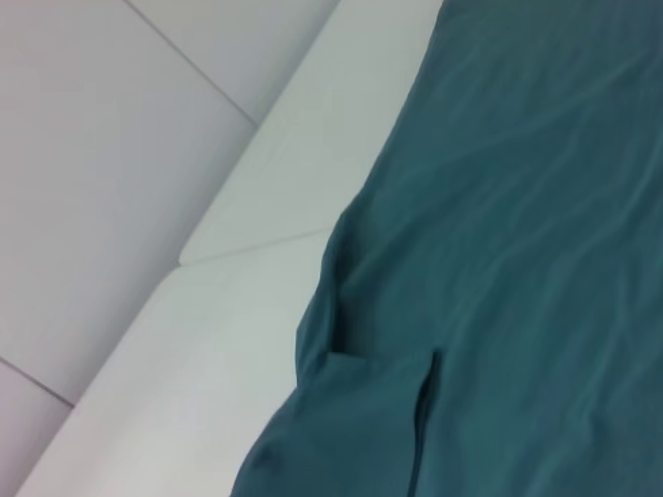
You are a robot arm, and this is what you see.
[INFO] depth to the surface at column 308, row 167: 0.77 metres
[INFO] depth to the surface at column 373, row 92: 0.77 metres
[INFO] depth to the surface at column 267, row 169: 0.85 metres
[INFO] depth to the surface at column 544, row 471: 0.34 metres
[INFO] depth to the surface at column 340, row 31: 0.99 metres
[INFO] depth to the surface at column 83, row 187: 0.88 metres
